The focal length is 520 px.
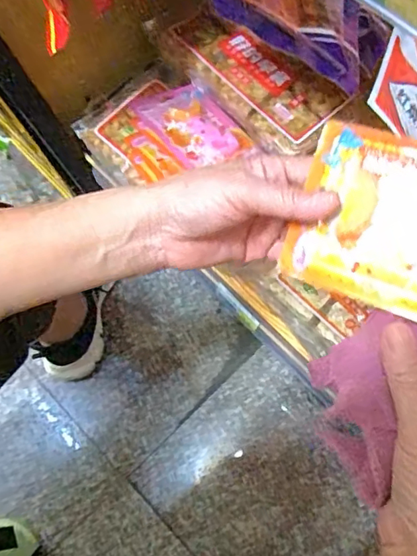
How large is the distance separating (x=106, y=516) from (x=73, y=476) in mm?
77

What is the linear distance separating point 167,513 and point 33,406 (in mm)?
261

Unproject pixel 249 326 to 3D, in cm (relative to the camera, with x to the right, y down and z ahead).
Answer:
(6.0, 6.8, 72.0)

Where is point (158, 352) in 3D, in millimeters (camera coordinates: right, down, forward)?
(-73, 117, 841)

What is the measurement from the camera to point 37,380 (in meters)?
0.852

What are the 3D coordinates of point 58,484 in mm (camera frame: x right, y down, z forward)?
(-208, 298, 794)

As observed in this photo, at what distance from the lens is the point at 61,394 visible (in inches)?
33.01

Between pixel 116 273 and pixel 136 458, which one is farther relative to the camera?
pixel 136 458

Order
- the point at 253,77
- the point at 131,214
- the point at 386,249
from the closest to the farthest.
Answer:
the point at 386,249
the point at 131,214
the point at 253,77

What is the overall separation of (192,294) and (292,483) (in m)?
0.329

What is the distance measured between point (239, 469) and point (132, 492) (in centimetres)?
15.6

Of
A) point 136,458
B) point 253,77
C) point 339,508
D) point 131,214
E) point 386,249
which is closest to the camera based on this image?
point 386,249

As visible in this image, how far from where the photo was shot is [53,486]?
794 mm

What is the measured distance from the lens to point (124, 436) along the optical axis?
0.802 meters

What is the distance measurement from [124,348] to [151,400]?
3.73 inches

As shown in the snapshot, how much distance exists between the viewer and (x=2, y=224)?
1.100 feet

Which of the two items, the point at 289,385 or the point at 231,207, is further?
the point at 289,385

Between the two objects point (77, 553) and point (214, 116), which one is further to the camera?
point (77, 553)

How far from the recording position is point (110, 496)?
77.4 cm

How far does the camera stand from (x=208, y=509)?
74.4 cm

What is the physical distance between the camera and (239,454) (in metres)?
0.764

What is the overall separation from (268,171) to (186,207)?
0.058 m

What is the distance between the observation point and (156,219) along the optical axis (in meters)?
0.315
